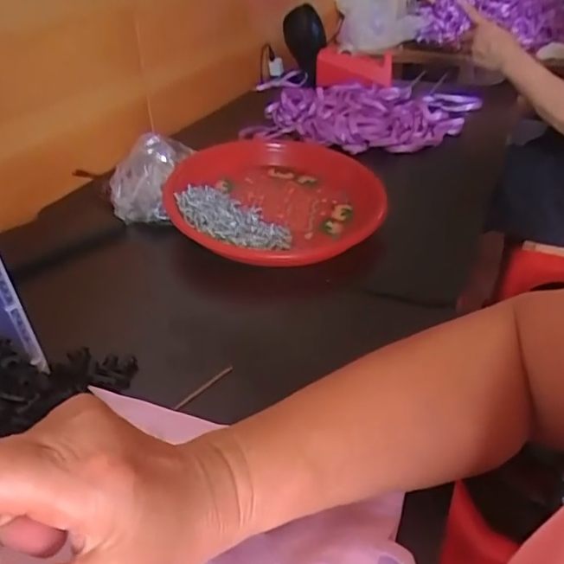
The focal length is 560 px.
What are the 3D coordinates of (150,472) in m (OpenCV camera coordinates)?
(-0.052, 0.076, 0.224)

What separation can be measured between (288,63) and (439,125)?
449mm

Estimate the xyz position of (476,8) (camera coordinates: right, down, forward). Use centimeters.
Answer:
(60.1, -84.8, 173.9)

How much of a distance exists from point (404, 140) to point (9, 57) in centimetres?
68.8

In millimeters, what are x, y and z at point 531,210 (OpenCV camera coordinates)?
(565, -161, 1271)

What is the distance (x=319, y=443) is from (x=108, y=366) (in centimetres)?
20.9

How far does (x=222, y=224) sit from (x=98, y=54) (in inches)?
17.71

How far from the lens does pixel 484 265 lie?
4.251 feet

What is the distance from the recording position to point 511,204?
1.23m

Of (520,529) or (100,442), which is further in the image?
(520,529)

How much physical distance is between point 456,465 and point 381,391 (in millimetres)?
63

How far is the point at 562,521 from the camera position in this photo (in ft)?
0.76

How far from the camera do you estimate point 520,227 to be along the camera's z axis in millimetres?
1287

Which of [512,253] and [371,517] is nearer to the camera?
[371,517]

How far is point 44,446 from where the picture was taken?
0.699 feet

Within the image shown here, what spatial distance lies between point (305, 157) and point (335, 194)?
0.265 feet

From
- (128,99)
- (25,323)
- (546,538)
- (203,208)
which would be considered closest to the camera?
(546,538)

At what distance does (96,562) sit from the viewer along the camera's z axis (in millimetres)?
209

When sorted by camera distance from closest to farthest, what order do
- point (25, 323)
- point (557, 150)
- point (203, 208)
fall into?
point (25, 323) → point (203, 208) → point (557, 150)

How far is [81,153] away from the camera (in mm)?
1085

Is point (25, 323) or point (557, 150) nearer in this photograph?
point (25, 323)

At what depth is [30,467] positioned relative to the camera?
203 mm

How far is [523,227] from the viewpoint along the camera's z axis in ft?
4.25
